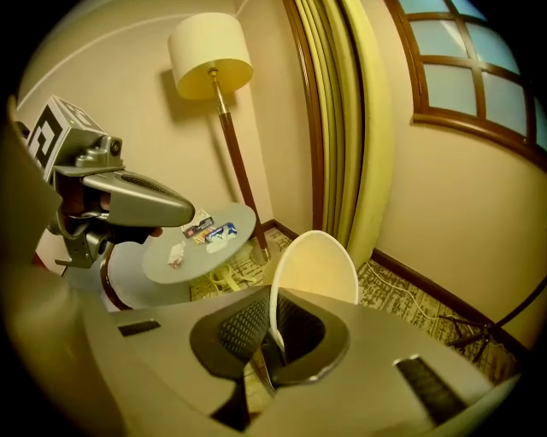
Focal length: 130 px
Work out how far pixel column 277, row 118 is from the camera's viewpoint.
The depth is 0.682 metres.
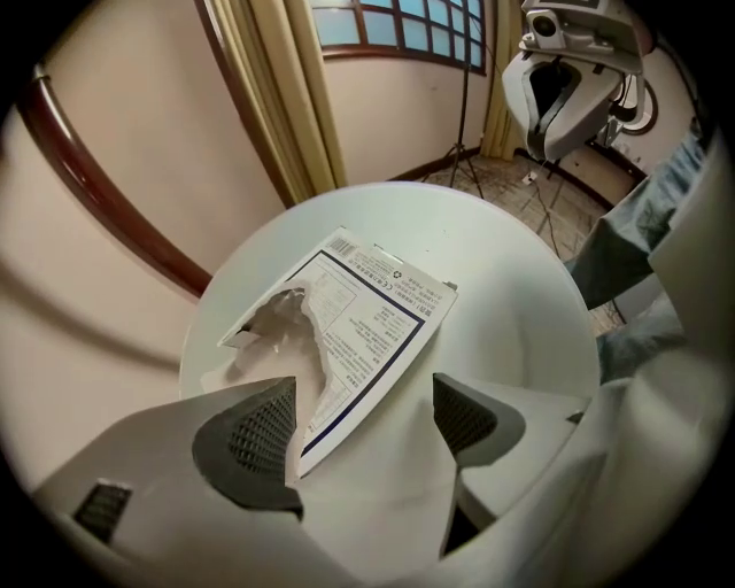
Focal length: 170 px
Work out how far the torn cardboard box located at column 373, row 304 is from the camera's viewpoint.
The depth is 0.118 metres.
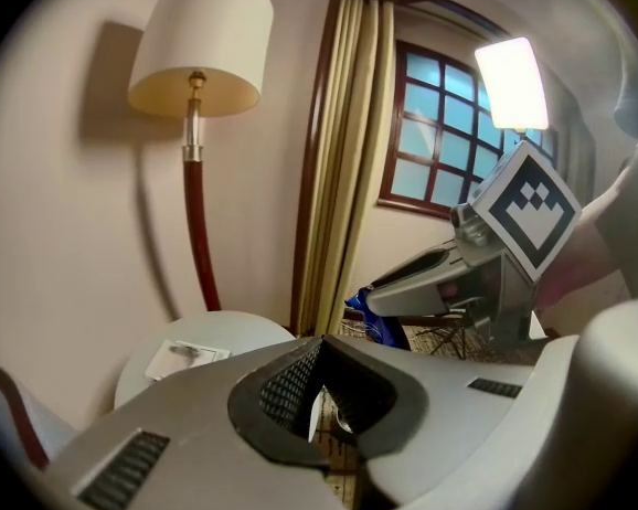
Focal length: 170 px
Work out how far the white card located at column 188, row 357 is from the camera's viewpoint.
The depth is 0.312 metres.
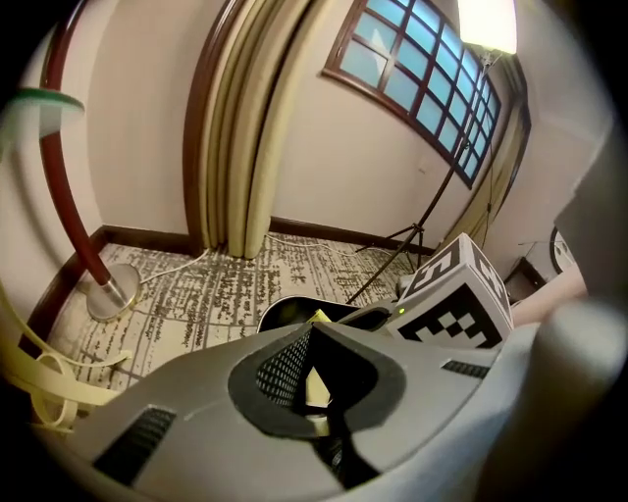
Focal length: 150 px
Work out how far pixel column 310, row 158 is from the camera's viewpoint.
The depth is 0.710 metres.
